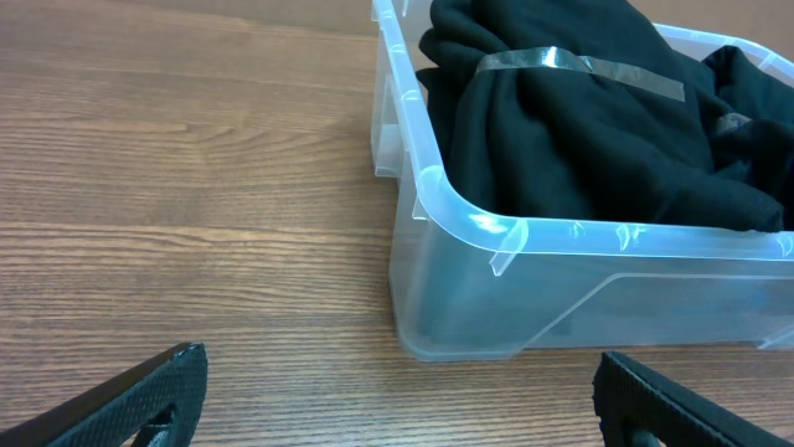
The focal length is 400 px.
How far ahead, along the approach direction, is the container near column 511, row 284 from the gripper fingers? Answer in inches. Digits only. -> 2.9
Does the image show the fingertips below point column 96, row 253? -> yes
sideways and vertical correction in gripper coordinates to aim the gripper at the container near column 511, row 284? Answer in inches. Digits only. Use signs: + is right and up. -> (1.9, -1.0)
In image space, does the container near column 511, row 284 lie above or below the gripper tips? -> above
